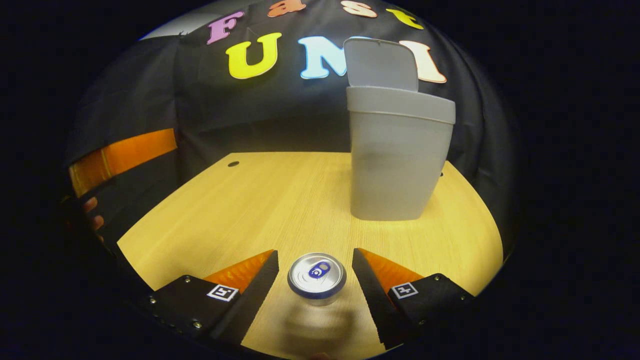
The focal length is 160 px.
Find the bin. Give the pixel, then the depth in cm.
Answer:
(395, 160), 23.7 cm

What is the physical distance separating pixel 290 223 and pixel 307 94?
0.543m

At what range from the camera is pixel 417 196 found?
0.893 feet

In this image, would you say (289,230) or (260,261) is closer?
(260,261)

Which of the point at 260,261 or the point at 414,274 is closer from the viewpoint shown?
the point at 414,274

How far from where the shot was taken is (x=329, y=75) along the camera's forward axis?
0.485 metres

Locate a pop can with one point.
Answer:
(316, 274)

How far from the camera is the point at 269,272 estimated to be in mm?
112

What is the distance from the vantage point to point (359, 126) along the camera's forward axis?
0.227 m

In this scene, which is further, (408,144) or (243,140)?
(243,140)

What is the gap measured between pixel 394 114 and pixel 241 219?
0.381 m

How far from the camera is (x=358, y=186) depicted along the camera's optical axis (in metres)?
0.298

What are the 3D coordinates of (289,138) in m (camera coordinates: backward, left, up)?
(-0.655, 0.120, 0.223)

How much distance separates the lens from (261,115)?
23.93 inches

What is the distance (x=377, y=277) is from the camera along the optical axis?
0.091 meters

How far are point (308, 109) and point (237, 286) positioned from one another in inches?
25.64

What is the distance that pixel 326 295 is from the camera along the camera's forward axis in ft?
0.360

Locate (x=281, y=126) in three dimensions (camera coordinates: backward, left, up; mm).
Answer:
(-629, 151, 277)

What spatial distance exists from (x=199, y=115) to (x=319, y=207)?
2.736 feet
